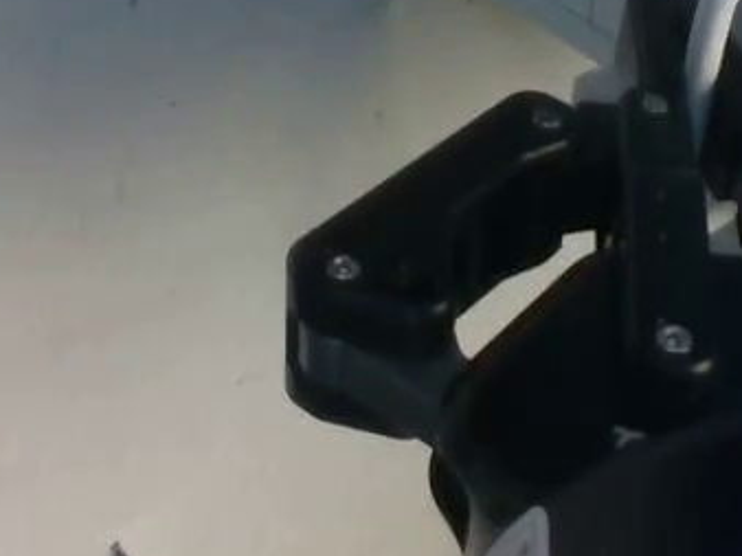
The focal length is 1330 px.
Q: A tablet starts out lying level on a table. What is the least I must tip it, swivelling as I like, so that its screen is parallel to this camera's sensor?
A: 56°
